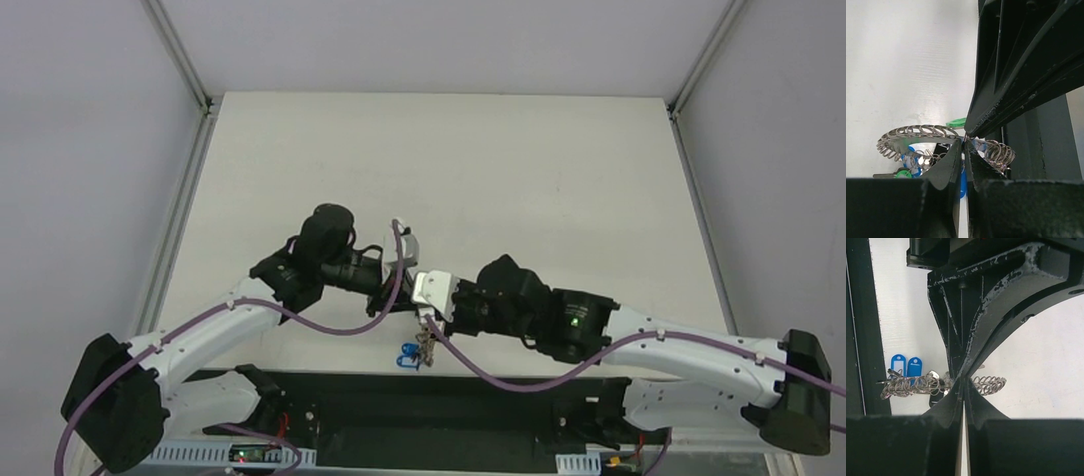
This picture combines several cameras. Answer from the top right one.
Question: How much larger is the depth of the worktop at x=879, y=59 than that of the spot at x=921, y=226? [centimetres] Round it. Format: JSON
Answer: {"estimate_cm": 29}

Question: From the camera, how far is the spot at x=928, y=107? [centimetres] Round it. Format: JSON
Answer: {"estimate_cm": 32}

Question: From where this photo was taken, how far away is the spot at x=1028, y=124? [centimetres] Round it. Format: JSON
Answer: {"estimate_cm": 34}

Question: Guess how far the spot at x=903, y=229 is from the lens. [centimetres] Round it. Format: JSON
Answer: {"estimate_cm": 3}

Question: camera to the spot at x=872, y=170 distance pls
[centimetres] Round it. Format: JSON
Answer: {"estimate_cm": 27}

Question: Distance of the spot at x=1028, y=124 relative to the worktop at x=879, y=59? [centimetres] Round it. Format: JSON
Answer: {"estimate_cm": 28}

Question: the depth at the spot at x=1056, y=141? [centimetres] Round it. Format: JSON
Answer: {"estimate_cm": 34}

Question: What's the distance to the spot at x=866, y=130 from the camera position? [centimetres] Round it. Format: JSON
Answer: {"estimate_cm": 29}

